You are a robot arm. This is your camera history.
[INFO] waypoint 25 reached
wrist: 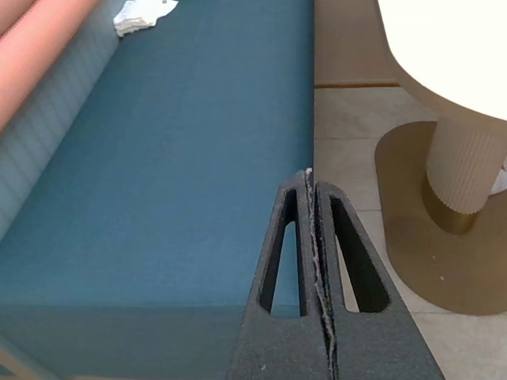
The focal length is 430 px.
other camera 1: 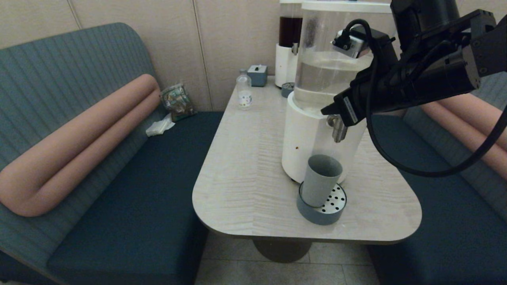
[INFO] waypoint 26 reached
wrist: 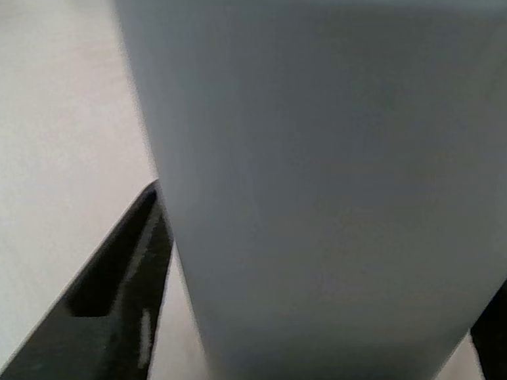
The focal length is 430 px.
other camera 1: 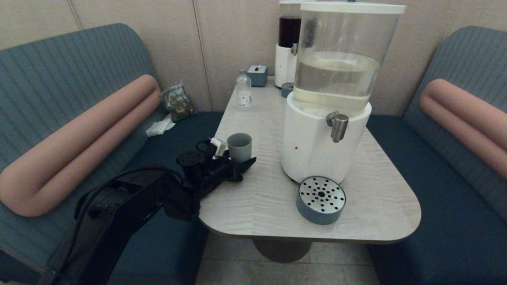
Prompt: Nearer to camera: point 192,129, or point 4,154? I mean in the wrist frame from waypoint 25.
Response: Comparing how far point 192,129 and point 4,154 are from the camera, the nearer is point 4,154.

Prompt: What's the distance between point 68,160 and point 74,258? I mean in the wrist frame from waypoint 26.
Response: Measured in 3D, the distance from point 68,160 to point 74,258 is 82 millimeters.

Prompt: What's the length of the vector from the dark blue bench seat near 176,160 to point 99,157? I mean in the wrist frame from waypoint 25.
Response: The dark blue bench seat near 176,160 and point 99,157 are 147 millimeters apart.

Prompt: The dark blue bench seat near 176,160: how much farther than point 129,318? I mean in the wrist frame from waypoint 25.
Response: Relative to point 129,318, the dark blue bench seat near 176,160 is further back by 156 millimeters.

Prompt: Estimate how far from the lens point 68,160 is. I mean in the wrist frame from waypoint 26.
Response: Point 68,160 appears at a camera distance of 258 millimeters.

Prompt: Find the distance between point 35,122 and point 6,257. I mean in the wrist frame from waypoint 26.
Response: The segment joining point 35,122 and point 6,257 has a length of 124 millimeters.

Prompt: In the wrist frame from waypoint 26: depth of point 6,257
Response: Looking through the camera, point 6,257 is about 196 millimeters away.

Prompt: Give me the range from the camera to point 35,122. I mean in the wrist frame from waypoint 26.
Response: The image puts point 35,122 at a depth of 289 millimeters.

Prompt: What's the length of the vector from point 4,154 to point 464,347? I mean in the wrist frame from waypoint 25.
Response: Straight-line distance, point 4,154 to point 464,347: 986 millimeters.

